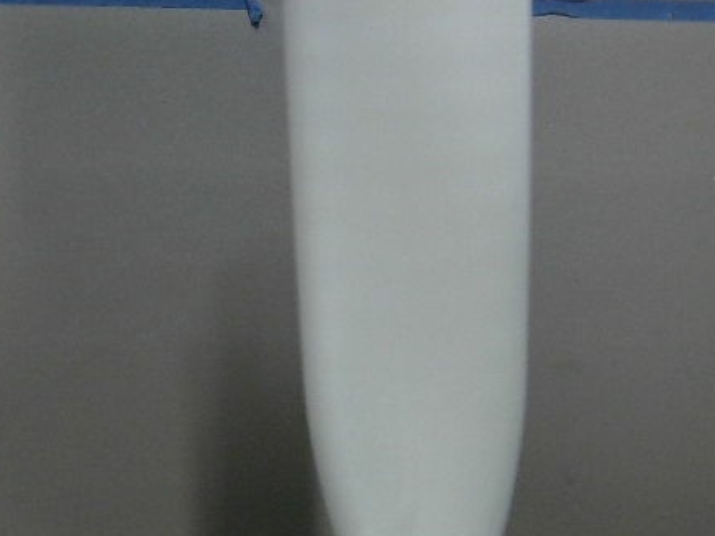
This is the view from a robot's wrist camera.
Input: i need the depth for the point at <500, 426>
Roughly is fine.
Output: 12 centimetres.
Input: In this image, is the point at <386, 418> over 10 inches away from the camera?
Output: No.
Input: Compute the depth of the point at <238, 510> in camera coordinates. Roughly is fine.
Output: 36 centimetres.
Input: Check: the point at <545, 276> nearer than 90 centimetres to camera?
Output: Yes.
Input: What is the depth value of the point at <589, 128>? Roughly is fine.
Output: 37 centimetres.
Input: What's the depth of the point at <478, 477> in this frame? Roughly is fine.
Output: 12 centimetres.
